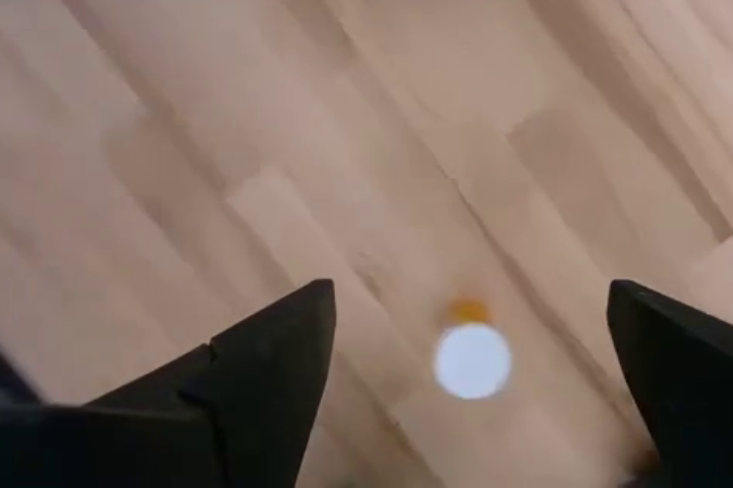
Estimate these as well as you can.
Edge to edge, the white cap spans 4.3 centimeters.
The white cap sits 29.3 centimeters from the camera.
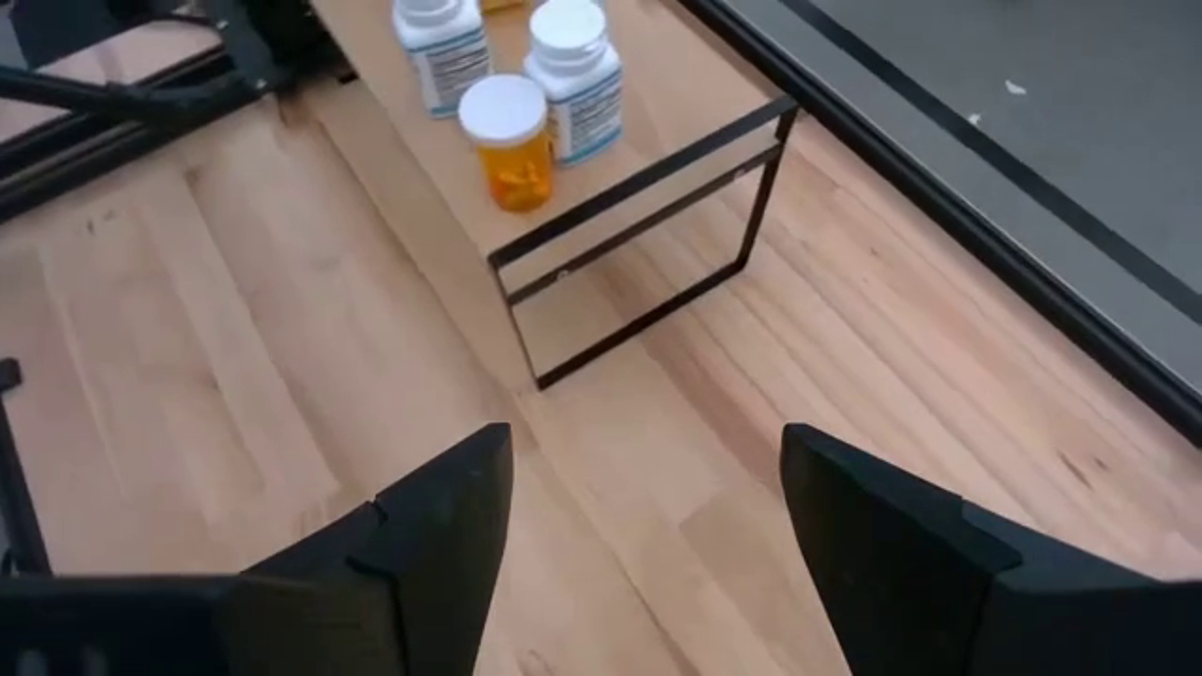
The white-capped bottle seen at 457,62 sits 36.9 centimeters from the camera.
